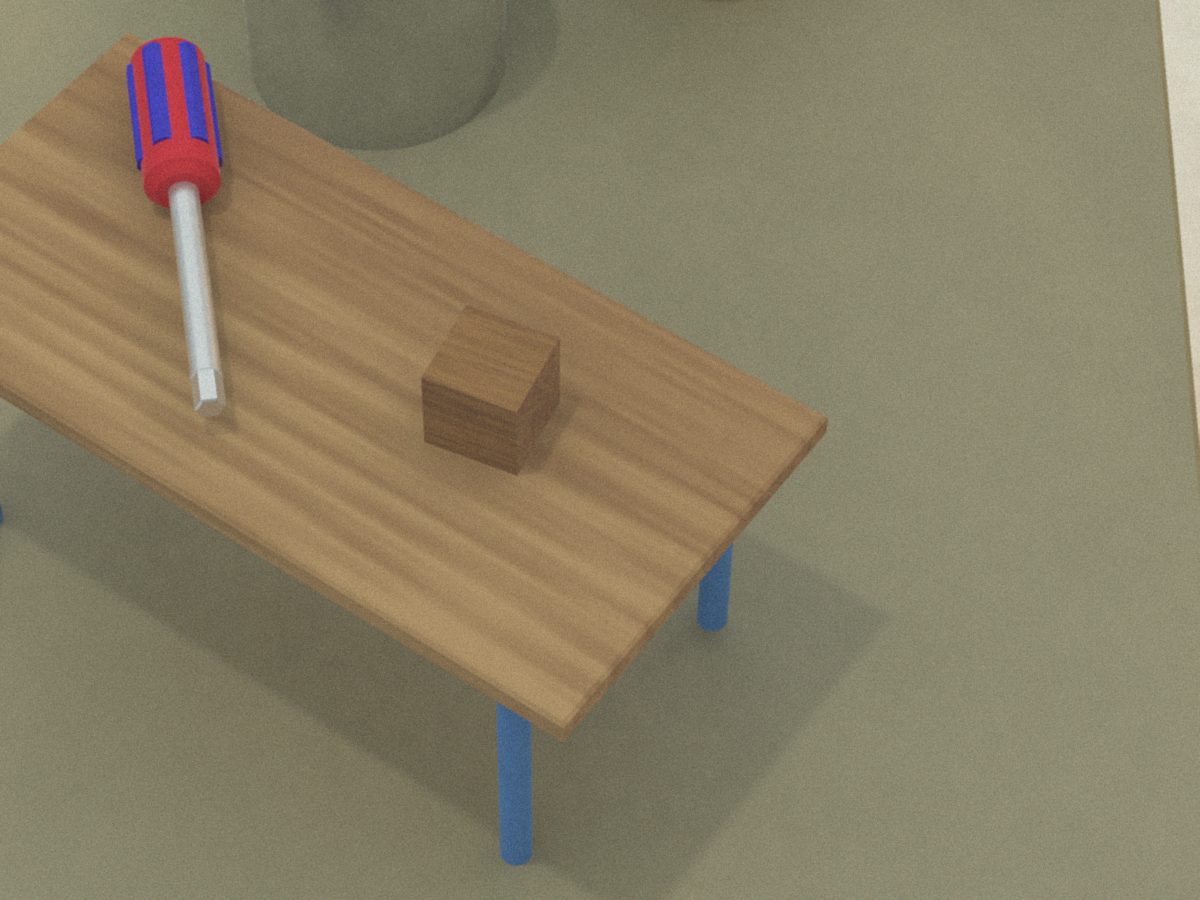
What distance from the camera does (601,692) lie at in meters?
0.767

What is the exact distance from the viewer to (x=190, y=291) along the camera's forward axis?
2.676ft

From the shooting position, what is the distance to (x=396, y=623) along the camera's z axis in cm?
77.3

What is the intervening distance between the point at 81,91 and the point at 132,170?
0.033 meters

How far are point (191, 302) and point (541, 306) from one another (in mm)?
90

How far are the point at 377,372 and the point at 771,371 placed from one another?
6.47 inches

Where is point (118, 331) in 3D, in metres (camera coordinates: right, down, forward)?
(-0.123, -0.030, 0.826)

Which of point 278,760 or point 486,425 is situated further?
point 278,760

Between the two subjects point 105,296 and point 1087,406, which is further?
point 1087,406

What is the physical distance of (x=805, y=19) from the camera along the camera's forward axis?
3.387 feet

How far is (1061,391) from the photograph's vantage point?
94.1 cm

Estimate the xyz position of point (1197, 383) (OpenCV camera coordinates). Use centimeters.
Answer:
(37.8, -4.2, 204.8)

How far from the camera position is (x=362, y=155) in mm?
995

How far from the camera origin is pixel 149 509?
0.912 meters

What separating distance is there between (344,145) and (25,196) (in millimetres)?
161

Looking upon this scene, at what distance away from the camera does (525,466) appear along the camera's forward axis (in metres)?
0.802

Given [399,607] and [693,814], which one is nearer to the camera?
[399,607]

